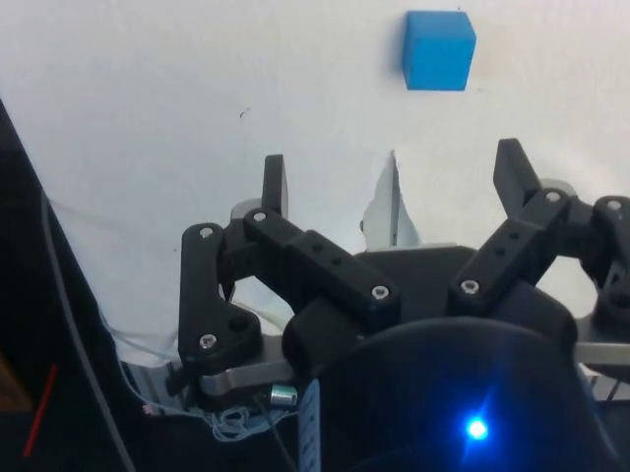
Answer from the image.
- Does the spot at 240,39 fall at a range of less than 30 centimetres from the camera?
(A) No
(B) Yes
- A
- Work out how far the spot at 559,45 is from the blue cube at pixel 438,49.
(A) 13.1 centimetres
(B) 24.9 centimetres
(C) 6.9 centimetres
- A
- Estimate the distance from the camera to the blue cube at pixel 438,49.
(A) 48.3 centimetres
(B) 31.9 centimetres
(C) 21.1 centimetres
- A
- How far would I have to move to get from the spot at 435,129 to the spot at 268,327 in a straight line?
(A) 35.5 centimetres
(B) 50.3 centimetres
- A
